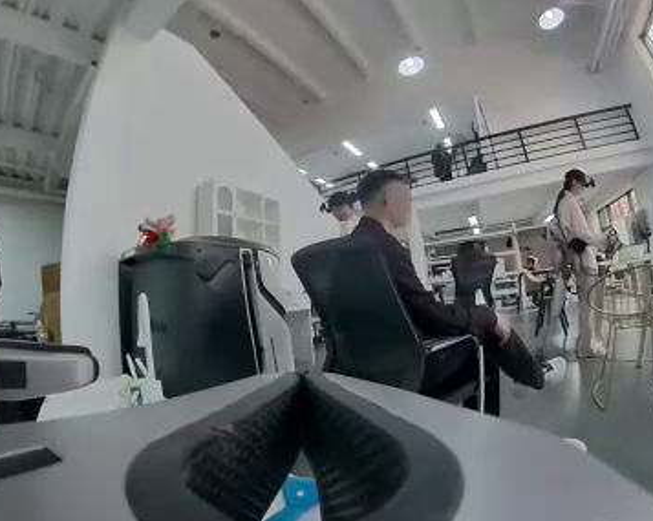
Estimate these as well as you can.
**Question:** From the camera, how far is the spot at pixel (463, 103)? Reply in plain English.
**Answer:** About 18.8 feet.

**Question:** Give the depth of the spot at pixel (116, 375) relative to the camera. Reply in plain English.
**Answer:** Looks like 3.5 feet.

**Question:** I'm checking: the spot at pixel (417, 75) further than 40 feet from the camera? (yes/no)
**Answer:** no

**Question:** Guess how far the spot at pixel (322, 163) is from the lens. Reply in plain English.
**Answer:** I'd estimate 25.3 feet.

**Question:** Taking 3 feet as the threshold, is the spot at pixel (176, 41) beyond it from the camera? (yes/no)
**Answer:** yes

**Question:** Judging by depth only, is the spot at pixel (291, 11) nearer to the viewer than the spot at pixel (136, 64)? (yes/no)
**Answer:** no

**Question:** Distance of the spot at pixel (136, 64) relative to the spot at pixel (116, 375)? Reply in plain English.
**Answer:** Close to 5.6 feet.

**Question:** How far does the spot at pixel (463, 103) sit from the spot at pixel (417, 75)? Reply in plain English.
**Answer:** Somewhere around 4.2 feet.

